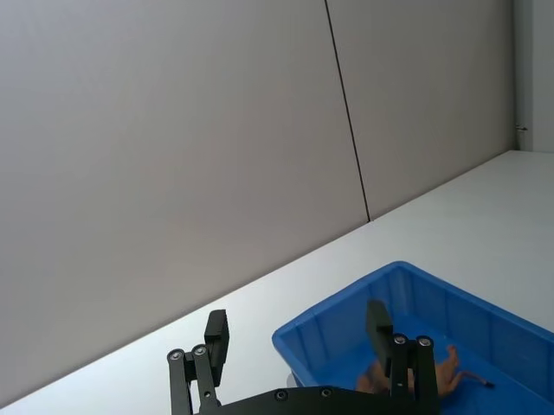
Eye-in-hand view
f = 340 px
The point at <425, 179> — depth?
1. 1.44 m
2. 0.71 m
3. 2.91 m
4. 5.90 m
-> 2. 0.71 m
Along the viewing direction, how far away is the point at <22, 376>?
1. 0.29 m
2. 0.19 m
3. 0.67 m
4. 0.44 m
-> 4. 0.44 m
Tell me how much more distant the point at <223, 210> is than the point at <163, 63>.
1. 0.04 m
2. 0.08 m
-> 2. 0.08 m
